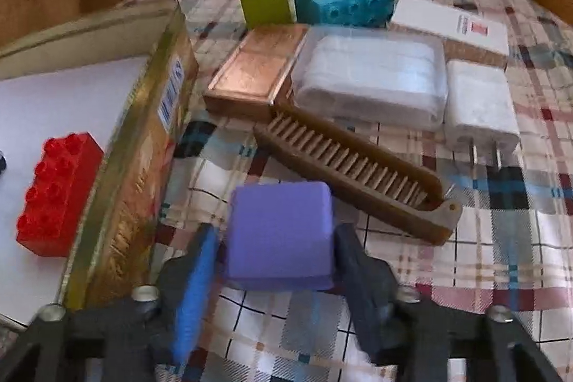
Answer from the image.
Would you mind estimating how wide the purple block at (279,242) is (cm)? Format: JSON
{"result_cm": 3.7}
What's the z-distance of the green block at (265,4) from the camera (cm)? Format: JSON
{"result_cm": 20.1}
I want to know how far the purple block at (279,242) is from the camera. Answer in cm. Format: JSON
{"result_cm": 11.0}
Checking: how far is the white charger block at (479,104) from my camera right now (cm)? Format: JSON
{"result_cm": 13.2}
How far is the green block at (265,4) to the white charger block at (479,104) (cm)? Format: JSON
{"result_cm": 14.6}
